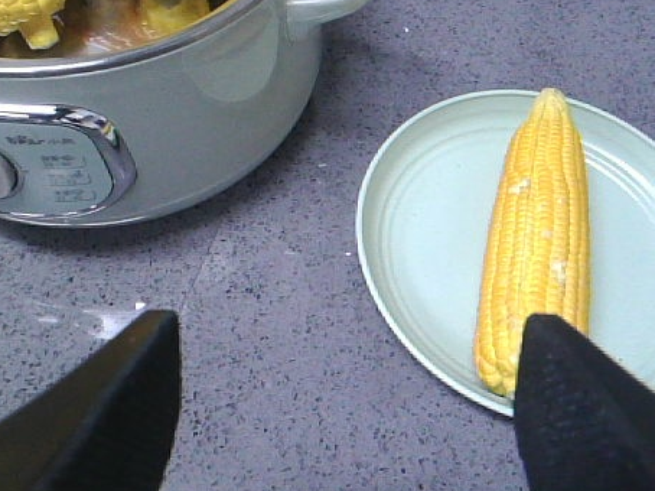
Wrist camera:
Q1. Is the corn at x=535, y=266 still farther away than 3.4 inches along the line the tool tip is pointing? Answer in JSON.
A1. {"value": true}

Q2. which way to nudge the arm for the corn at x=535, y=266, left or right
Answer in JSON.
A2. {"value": "right"}

